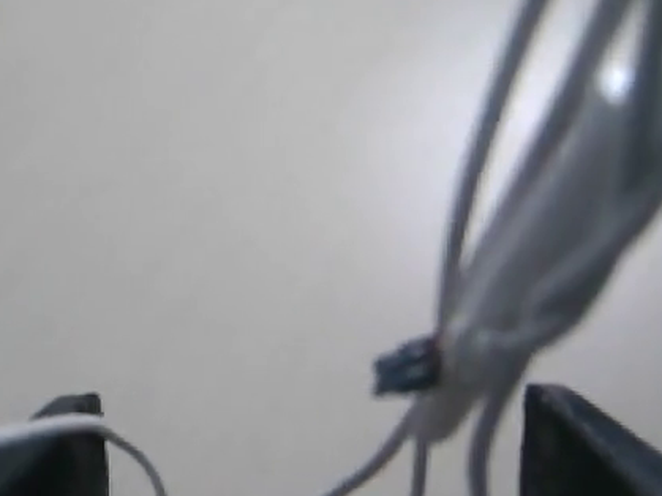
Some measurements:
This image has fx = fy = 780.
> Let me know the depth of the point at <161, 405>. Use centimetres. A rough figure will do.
roughly 44 cm
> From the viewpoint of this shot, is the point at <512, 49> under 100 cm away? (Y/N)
Y
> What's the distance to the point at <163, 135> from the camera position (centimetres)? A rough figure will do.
roughly 60 cm
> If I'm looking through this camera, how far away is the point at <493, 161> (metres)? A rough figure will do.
roughly 0.60 m
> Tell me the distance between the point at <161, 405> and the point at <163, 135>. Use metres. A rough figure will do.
roughly 0.24 m
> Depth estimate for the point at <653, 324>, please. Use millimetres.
roughly 504 mm
